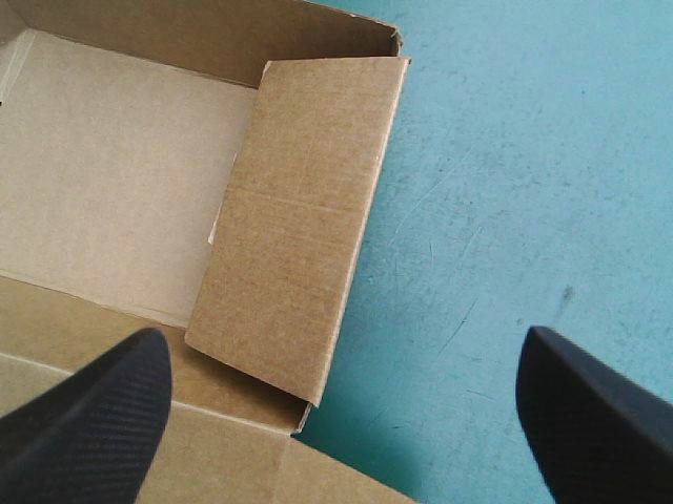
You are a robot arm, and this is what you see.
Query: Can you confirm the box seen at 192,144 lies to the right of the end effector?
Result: no
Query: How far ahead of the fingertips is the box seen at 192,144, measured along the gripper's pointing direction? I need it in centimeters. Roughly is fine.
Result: 26
